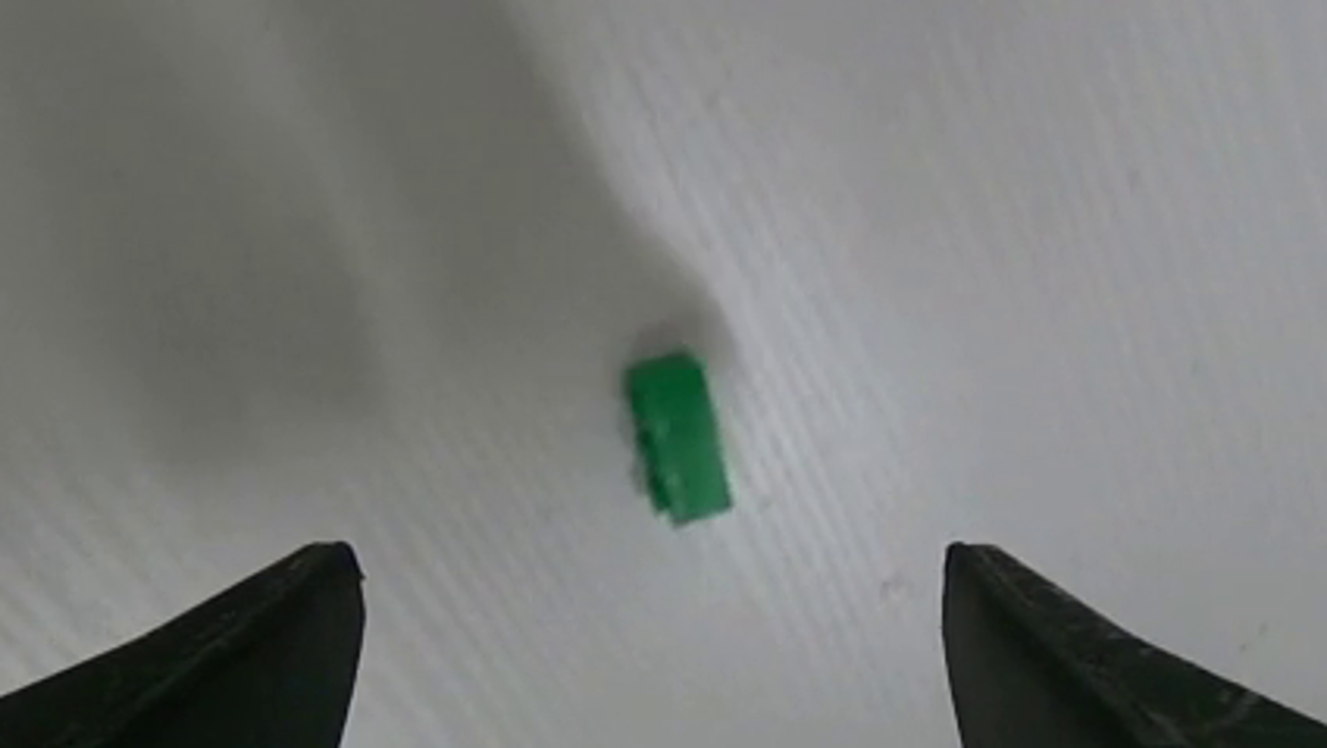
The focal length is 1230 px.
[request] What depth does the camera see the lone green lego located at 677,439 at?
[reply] Approximately 17.7 cm.
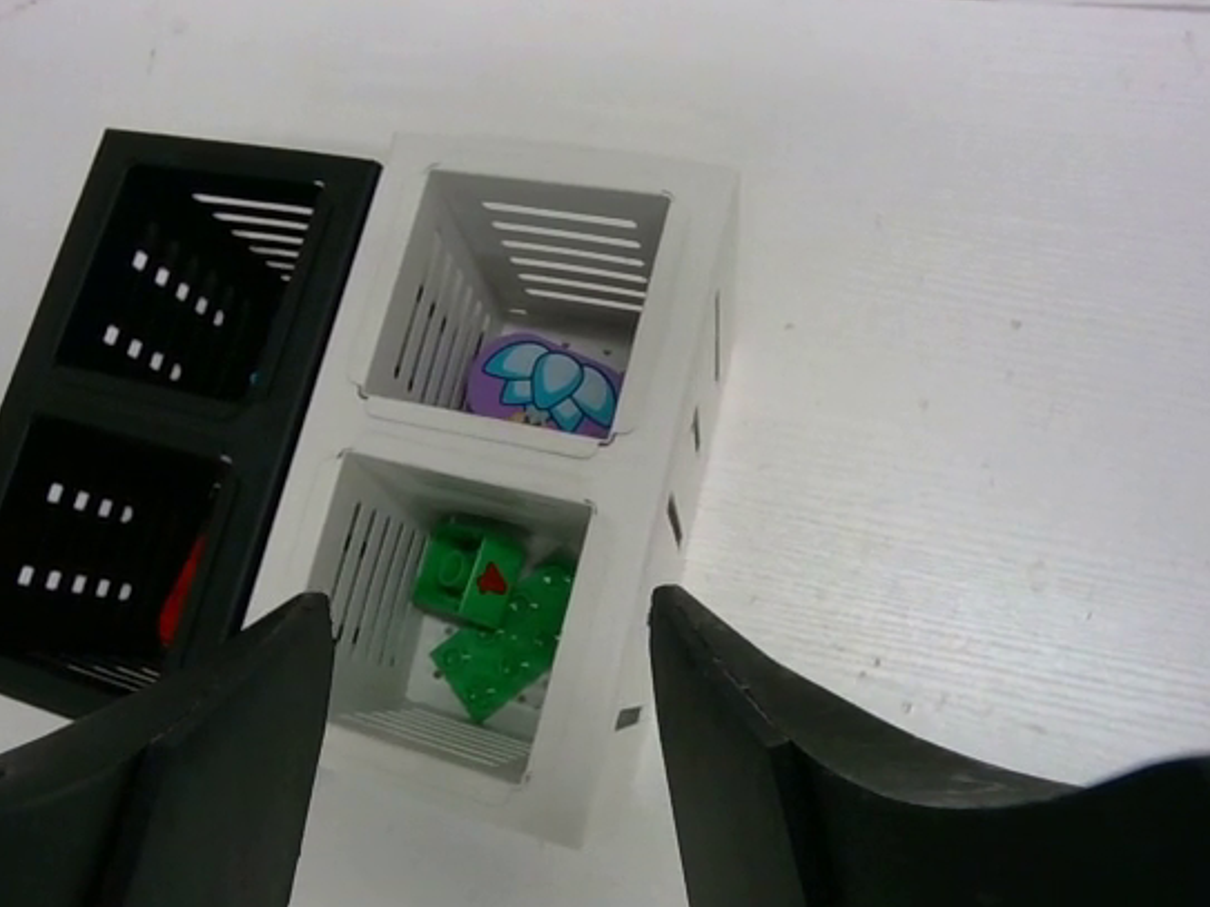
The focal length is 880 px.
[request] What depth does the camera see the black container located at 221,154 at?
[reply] Approximately 28.8 cm.
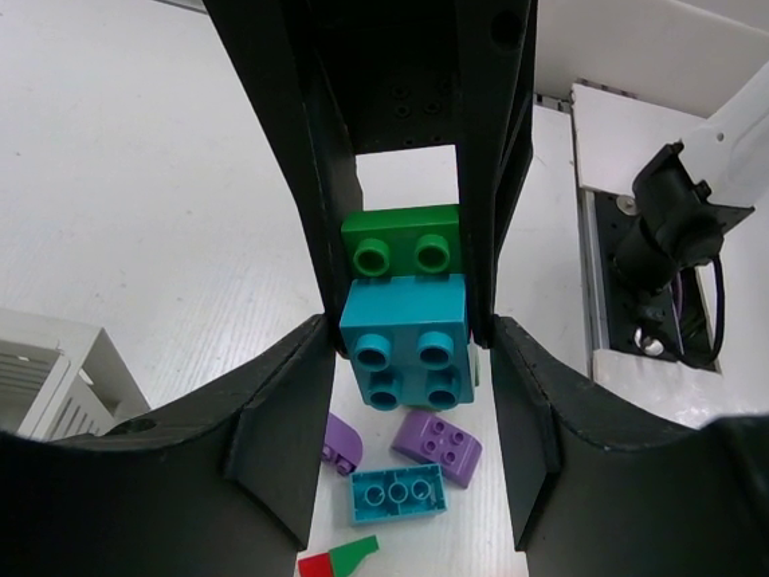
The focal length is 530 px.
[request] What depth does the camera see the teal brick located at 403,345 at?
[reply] Approximately 13.2 cm.
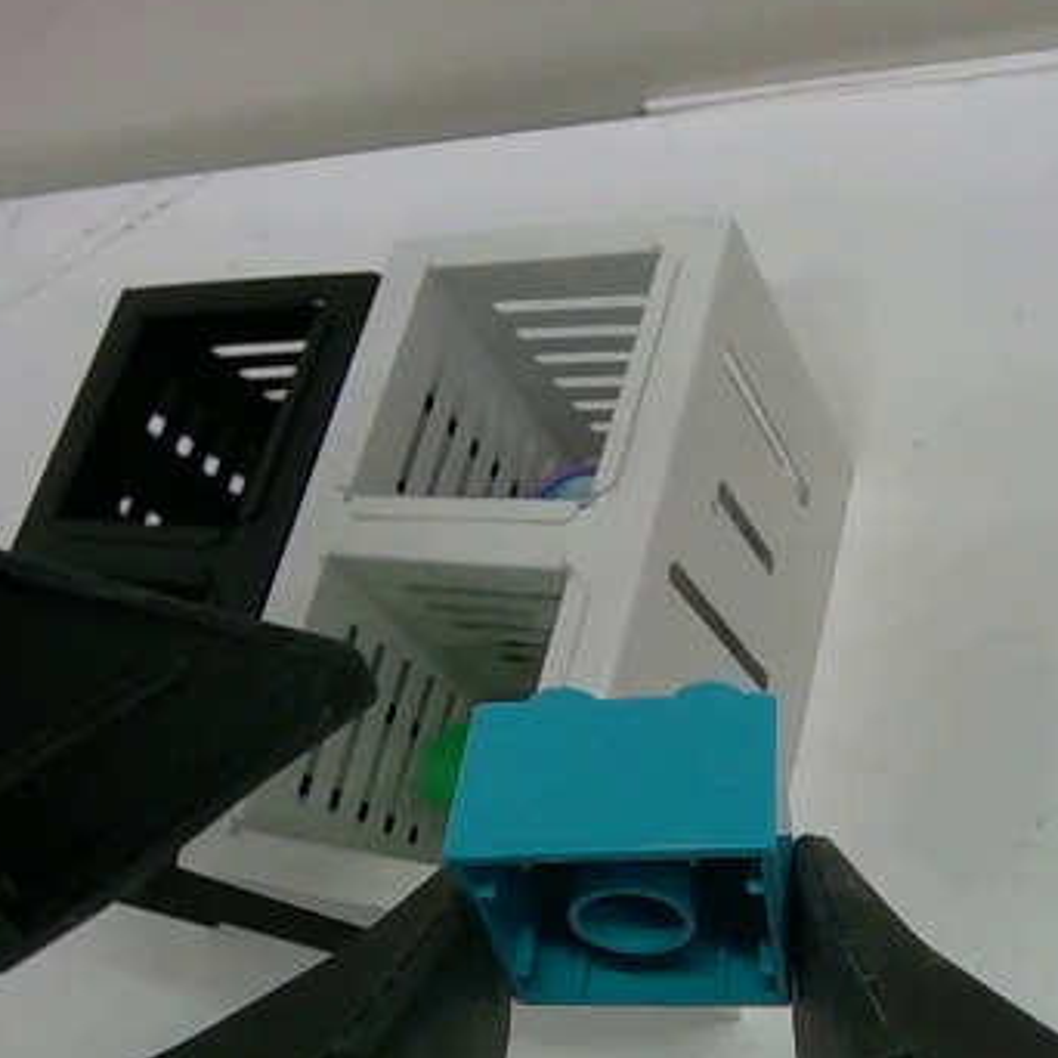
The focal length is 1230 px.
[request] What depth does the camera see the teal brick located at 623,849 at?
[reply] Approximately 11.9 cm.
